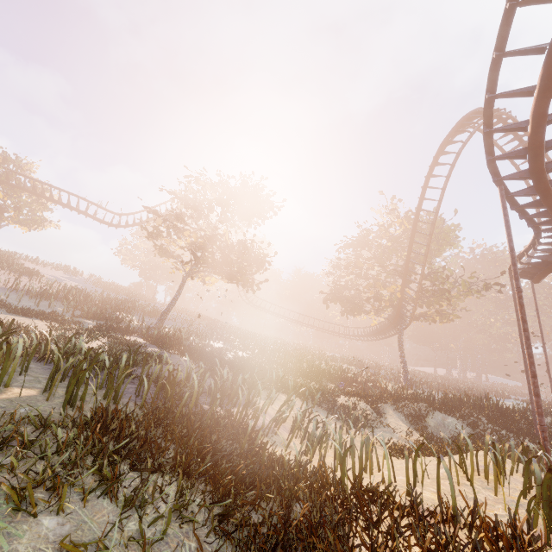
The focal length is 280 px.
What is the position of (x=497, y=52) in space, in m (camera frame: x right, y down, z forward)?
(5.89, -5.96, 7.35)

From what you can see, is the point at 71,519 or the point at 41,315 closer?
the point at 71,519

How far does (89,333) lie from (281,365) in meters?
14.6

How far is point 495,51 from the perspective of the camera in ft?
24.2

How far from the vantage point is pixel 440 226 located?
29594mm

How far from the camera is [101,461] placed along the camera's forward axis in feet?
11.5

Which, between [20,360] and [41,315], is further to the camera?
[41,315]

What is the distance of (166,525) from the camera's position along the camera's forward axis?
10.3 feet

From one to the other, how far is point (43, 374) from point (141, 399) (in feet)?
9.16

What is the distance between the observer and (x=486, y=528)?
3.50 meters

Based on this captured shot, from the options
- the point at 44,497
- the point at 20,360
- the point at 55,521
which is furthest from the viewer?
the point at 20,360

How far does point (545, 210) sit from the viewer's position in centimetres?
1038

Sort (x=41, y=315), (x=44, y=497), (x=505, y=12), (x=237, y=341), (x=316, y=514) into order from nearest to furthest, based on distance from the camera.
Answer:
(x=44, y=497) → (x=316, y=514) → (x=505, y=12) → (x=41, y=315) → (x=237, y=341)

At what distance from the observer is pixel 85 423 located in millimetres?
4691

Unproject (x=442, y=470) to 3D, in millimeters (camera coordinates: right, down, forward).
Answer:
(4077, 4751, 6742)

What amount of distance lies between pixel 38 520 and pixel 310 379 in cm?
1921

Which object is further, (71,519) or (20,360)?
(20,360)

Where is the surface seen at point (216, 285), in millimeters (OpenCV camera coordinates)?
(-16506, 2494, 76000)

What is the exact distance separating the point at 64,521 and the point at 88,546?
0.36 metres

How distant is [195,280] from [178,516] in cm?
6516

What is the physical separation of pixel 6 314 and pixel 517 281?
23929mm

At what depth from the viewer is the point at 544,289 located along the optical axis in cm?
7381

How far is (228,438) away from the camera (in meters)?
6.19
